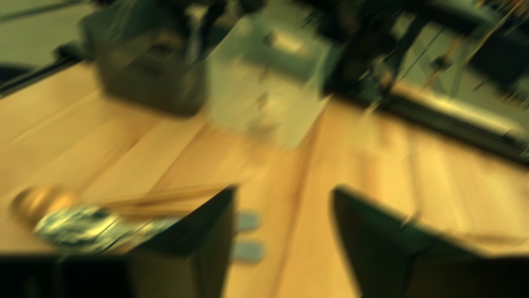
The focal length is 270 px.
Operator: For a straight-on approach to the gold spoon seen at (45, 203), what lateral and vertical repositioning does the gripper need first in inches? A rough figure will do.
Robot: left: 7 in, down: 2 in
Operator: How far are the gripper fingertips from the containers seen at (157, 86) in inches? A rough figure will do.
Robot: approximately 10 in
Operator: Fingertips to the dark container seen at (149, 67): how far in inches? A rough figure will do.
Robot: approximately 10 in
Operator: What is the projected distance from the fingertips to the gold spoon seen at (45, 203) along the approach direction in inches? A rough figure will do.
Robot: approximately 3 in
